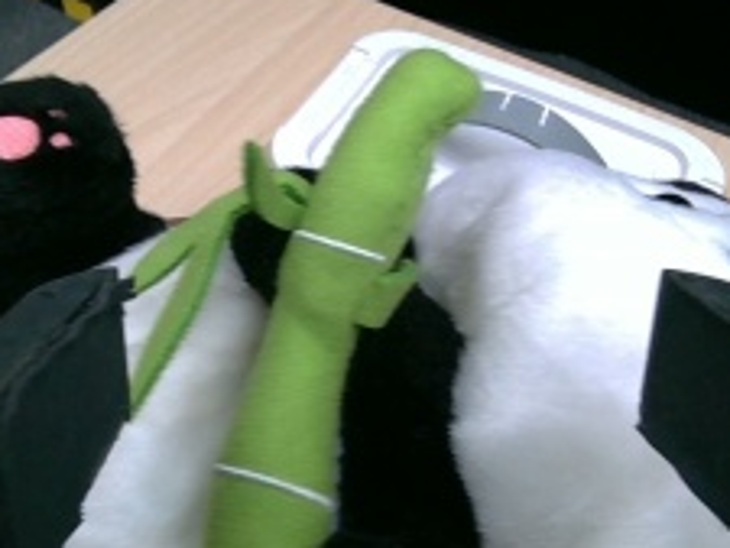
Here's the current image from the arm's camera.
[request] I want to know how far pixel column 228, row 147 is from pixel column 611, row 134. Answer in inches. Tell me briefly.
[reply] About 9.4 inches.
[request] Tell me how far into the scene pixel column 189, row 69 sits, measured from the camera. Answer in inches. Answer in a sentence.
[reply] I'd estimate 17.8 inches.
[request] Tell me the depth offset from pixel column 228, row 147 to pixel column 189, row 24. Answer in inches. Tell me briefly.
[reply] By about 2.7 inches.
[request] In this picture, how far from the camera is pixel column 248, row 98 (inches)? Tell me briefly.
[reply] Close to 17.3 inches.
